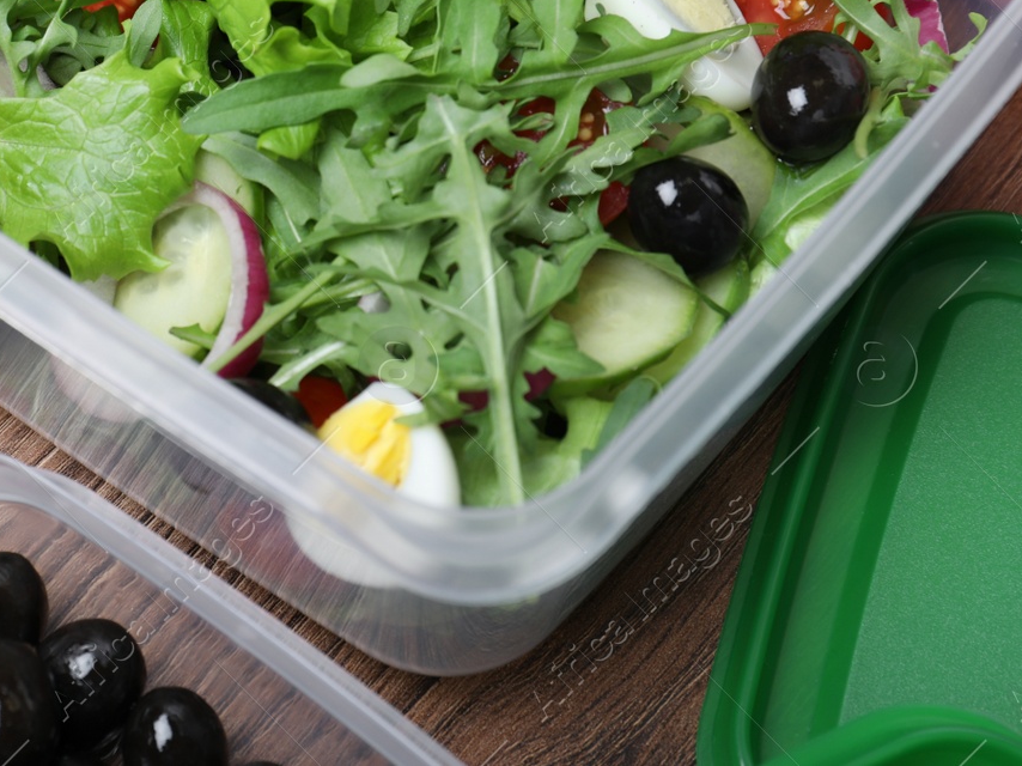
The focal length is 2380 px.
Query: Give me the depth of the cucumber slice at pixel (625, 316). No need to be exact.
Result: roughly 15 inches
